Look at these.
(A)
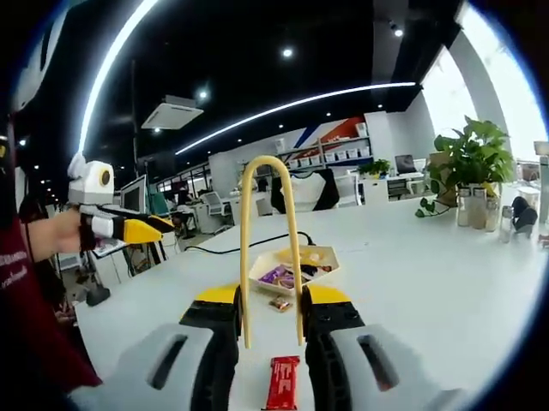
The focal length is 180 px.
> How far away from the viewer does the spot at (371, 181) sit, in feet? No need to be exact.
The depth is 8 feet.
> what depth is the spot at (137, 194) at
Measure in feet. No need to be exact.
Approximately 2 feet.
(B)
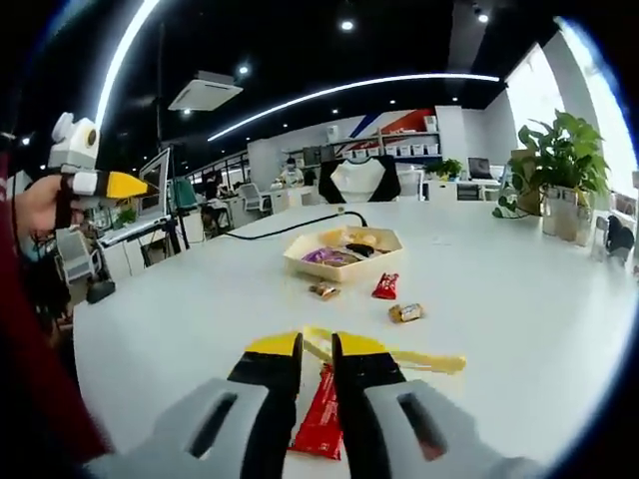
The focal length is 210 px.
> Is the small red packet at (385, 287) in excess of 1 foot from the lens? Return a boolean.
False
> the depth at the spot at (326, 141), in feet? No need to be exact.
17 feet.
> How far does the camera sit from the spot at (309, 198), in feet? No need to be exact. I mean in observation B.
It's about 13 feet away.
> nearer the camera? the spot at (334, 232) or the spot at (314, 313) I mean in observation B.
Should be the spot at (314, 313).
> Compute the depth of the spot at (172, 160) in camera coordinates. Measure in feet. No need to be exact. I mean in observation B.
The spot at (172, 160) sits about 5 feet away.
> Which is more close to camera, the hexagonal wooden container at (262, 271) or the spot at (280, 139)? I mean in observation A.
The hexagonal wooden container at (262, 271) sits closer.
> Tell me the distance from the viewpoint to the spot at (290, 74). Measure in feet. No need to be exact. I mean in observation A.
Maybe 9 feet.
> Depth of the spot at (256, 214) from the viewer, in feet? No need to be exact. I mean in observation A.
Somewhere near 13 feet.
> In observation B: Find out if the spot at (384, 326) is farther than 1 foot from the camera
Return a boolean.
False
